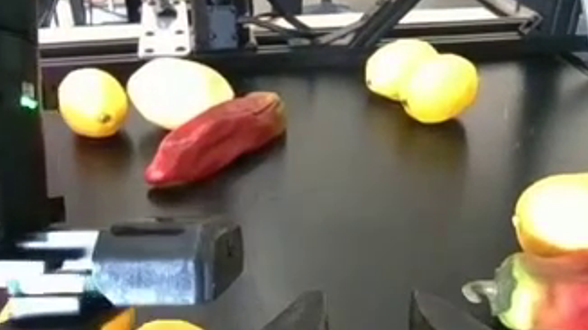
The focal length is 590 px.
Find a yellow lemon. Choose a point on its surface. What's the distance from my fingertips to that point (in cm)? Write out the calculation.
Where the fingertips would meet: pixel (375, 321), depth ≈ 11.0 cm
Yellow lemon: pixel (392, 64), depth ≈ 50.0 cm
Ahead = object depth − fingertip depth = 50.0 − 11.0 = 39.0 cm
Right of the fingertips ≈ 5.1 cm
Down from the fingertips ≈ -15.2 cm
Distance = √(ahead² + right² + down²) = √(39.0² + 5.1² + (-15.2)²) = 42.2 cm
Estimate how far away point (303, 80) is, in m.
0.56
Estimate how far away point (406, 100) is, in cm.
48.4
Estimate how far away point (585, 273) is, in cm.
28.3
